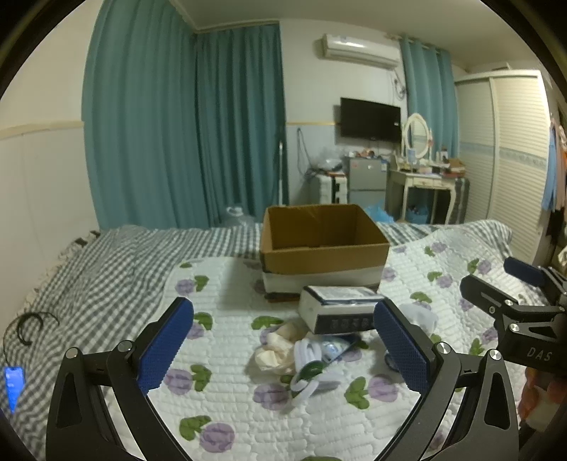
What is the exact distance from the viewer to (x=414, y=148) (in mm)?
1998

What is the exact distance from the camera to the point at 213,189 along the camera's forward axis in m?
2.210

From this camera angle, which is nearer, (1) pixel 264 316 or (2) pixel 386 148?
(1) pixel 264 316

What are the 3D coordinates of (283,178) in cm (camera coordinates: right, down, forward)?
(2.1, -61.9, 221.0)

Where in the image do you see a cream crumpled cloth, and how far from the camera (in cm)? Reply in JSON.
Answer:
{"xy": [278, 349], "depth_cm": 26.7}

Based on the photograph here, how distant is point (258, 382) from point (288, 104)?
2.270 metres

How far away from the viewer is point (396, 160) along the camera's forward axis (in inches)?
77.84

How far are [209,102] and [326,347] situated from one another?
2354mm

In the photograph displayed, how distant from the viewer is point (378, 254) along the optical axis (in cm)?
34.3

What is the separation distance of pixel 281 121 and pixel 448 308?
7.111 feet

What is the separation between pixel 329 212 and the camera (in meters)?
0.494

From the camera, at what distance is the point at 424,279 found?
40.2 cm

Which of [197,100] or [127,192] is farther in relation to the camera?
[197,100]

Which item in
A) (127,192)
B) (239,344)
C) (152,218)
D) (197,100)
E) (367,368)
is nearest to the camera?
(367,368)

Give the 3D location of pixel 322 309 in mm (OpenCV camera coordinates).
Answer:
(51, 87, 255)

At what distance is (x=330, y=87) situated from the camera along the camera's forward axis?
1814mm

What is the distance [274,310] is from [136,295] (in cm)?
28.5

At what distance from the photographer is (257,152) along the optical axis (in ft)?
7.014
